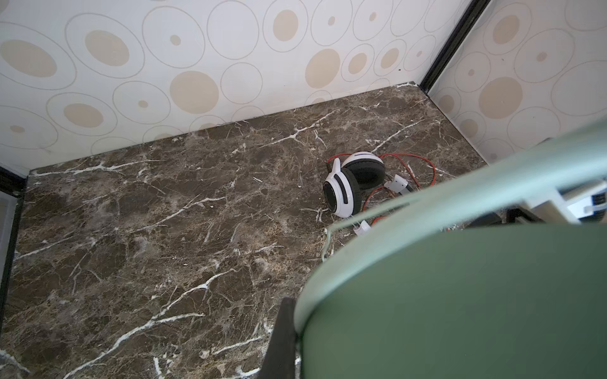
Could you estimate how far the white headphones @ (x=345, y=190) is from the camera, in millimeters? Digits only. 421
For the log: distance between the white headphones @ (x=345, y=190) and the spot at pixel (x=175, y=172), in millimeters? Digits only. 400
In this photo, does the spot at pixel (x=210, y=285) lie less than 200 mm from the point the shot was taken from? no
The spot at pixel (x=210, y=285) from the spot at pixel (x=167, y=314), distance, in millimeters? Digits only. 80
